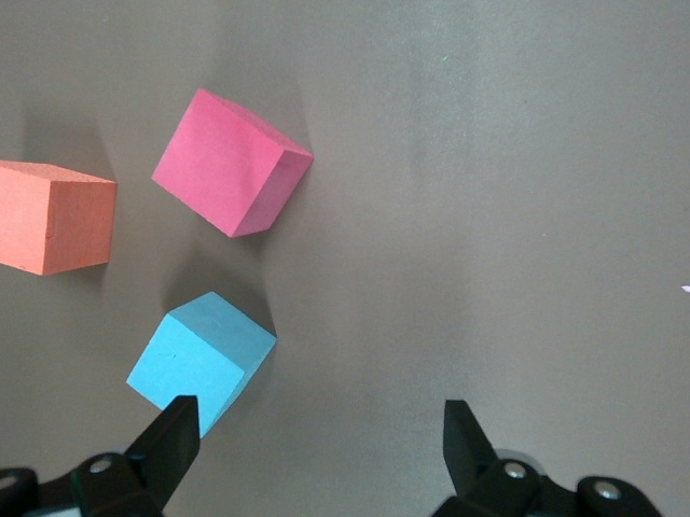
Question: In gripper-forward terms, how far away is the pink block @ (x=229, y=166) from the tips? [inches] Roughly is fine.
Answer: 3

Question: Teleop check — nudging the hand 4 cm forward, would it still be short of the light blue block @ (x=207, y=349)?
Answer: yes

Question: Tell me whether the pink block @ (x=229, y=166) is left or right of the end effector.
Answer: left

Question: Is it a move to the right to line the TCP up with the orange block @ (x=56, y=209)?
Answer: no

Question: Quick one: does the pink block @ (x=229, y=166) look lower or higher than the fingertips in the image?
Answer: higher

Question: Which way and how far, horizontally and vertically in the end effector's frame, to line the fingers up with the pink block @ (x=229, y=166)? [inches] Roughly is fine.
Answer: left by 2, up by 4

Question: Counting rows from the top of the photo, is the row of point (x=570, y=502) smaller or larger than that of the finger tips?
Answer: larger

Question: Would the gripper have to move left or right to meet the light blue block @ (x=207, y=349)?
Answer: left

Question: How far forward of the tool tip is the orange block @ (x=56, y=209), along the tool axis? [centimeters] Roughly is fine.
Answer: 11

